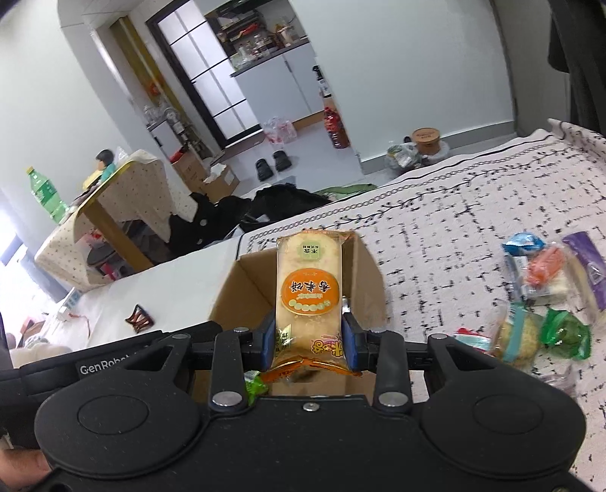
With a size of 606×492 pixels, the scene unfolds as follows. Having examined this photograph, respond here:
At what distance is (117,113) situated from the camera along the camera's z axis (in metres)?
1.258

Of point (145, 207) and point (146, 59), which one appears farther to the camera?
point (146, 59)

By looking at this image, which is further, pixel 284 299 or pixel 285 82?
pixel 285 82

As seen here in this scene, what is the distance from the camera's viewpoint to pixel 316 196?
4.099 feet

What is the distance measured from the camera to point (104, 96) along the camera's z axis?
115.4 centimetres

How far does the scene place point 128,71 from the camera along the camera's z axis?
2.193 metres

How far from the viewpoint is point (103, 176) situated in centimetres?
69.2

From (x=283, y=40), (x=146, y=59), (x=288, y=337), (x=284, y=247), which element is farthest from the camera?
(x=146, y=59)

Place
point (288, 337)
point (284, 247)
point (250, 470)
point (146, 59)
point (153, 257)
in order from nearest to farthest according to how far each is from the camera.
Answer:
point (250, 470) → point (288, 337) → point (284, 247) → point (153, 257) → point (146, 59)

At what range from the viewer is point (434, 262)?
331mm

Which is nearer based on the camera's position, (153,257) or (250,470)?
(250,470)

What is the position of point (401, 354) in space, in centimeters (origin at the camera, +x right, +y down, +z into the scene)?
(2.7, 3.2, 7.8)

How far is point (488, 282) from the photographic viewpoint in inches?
10.76

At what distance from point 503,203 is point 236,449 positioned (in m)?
0.420

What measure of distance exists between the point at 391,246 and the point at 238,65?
8.601ft

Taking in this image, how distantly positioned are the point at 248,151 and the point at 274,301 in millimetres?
2572

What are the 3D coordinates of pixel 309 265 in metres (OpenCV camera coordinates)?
(-0.001, 0.008, 0.141)

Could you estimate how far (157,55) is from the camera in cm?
228.8

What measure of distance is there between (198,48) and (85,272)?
2869 mm

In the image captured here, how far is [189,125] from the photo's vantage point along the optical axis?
2.788 meters

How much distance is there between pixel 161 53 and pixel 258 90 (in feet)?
4.694

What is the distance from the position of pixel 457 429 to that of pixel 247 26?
3137mm

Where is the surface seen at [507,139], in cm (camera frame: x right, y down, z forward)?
(105.4, -58.9, 116.4)
